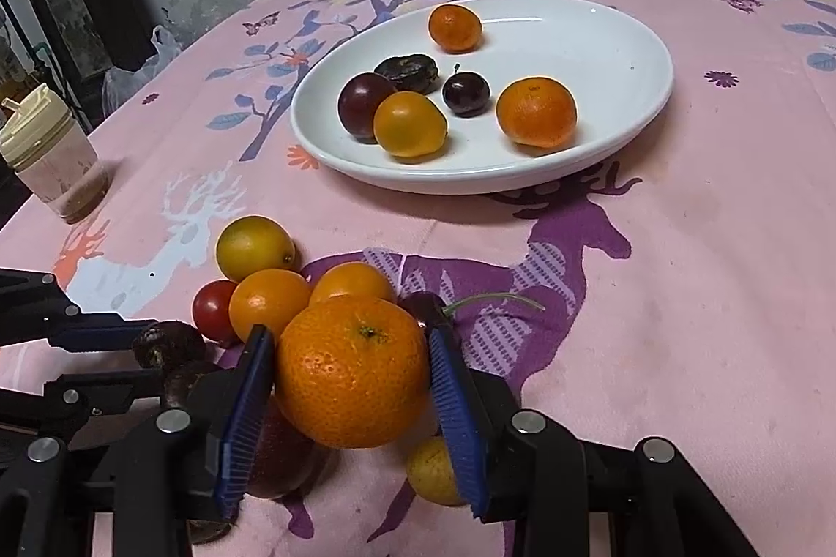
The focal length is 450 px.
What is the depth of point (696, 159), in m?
0.185
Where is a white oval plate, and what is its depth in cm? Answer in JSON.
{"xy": [605, 53], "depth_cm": 27.5}
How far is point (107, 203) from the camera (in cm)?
37.1
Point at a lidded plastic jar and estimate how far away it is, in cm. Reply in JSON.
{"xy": [50, 162], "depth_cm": 34.2}
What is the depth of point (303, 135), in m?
0.262
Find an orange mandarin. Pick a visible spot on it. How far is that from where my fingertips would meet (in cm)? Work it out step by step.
Where the fingertips would meet: pixel (356, 346), depth ≈ 12.9 cm
Orange mandarin: pixel (351, 369), depth ≈ 10.7 cm
Forward = object depth - fingertip depth = 10.7 - 12.9 = -2.2 cm
Right of the fingertips ≈ -0.1 cm
Down from the fingertips ≈ 0.0 cm
Total distance = √(forward² + right² + down²) = √((-2.2)² + (-0.1)² + 0.0²) = 2.2 cm
